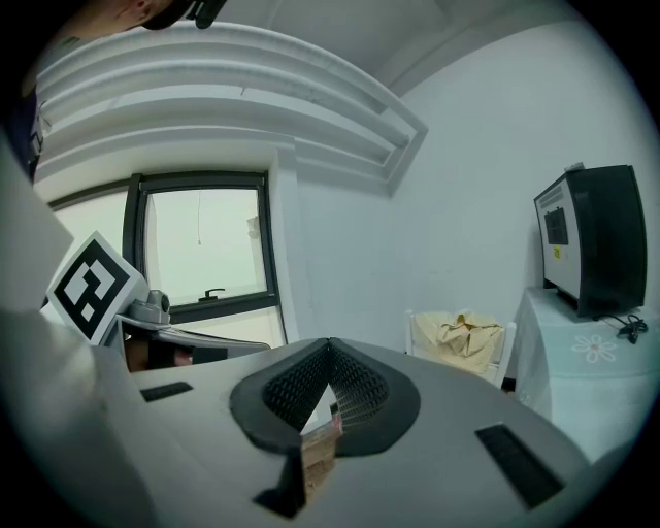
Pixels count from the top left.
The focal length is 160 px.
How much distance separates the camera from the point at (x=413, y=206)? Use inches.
~46.0 inches
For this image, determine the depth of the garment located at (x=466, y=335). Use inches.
~11.9 inches
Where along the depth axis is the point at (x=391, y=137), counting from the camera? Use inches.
~40.8 inches
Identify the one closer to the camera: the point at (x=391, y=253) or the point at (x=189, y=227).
The point at (x=189, y=227)
